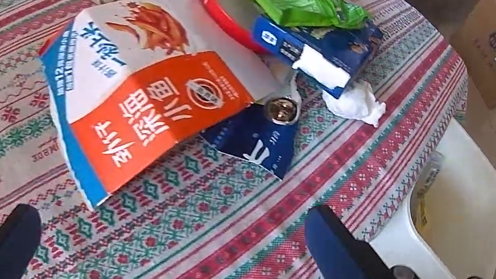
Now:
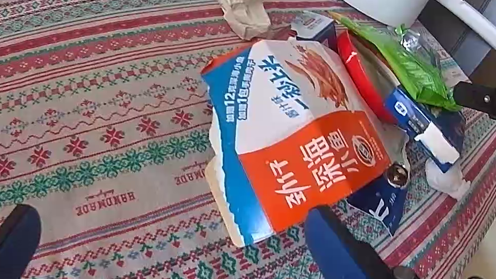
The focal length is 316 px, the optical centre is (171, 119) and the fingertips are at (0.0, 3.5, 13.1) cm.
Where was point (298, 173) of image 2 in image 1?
[121, 131]
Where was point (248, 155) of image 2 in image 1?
[77, 123]
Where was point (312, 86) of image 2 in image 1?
[135, 41]
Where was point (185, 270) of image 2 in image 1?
[46, 238]
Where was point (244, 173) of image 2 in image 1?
[77, 140]
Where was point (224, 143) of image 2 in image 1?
[59, 116]
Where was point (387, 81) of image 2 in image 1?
[254, 13]
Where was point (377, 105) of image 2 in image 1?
[246, 40]
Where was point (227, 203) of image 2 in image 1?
[73, 171]
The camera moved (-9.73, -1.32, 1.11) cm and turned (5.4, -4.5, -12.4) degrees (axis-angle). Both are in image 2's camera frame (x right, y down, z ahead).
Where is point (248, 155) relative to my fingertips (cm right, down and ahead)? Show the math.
Same point in image 1: (77, 123)
Lens distortion: small
Corrected for the turn = (77, 123) rotated by (-5.4, 4.5, 12.4) degrees = (101, 135)
Shift in x = 101 - 248 = -147 px
Pixels from centre = 101 - 171 = -70 px
Depth = (focal length * move right - pixels from centre * move ahead) / shift = (316 * (-9.73) - (-70) * 1.11) / (-147) = (-3074.68 - (-77.7)) / (-147) = -2996.98 / (-147) = 20.4 cm
Right of the camera = (x - centre x) * depth / focal length = (248 - 171) * 20.4 / 316 = 5.0 cm
Down from the camera = (y - centre y) * depth / focal length = (155 - 119) * 20.4 / 316 = 2.3 cm
From the fingertips = (right, down, depth) - fingertips = (5.0, 2.3, 20.4) - (0.0, 3.5, 13.1) = (5.0, -1.2, 7.3) cm
Is that point where the fingertips would close? no
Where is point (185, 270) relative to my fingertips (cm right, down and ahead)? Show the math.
Same point in image 1: (46, 238)
Lens distortion: too large to triangulate
Depth by eye ~ 18.2 cm
Right of the camera ~ 0.9 cm
Down from the camera ~ 9.5 cm
From the fingertips = (right, down, depth) - fingertips = (0.9, 9.5, 18.2) - (0.0, 3.5, 13.1) = (0.9, 6.0, 5.1) cm
Is that point where the fingertips would close? no
